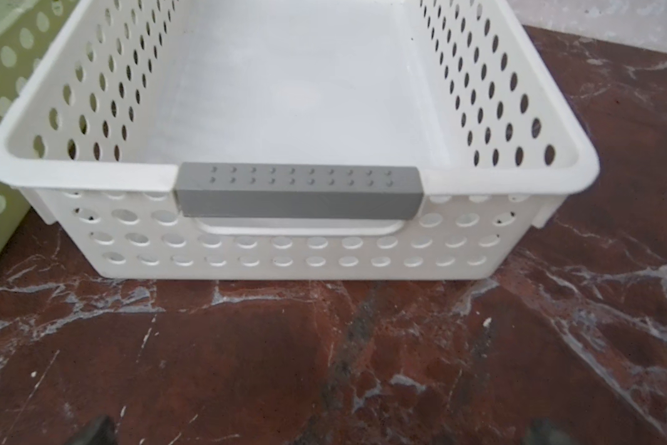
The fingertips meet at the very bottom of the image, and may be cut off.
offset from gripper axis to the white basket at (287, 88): left by 1.5 cm, up by 1.6 cm
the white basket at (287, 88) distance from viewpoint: 29.6 cm
